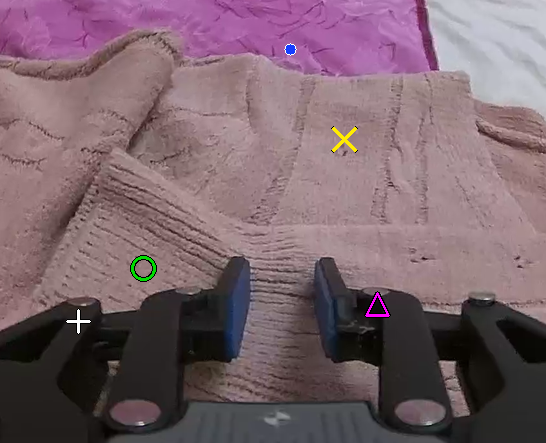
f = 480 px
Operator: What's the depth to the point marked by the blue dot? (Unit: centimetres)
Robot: It's 28.0 cm away.
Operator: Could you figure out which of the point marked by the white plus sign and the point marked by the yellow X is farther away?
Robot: The point marked by the yellow X sits farther back.
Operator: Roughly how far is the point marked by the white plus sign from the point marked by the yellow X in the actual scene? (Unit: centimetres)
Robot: About 16.5 cm.
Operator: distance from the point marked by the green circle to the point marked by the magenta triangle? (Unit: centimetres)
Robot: Around 8.8 cm, point to point.
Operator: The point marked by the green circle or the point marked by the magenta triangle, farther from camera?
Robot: My answer is the point marked by the green circle.
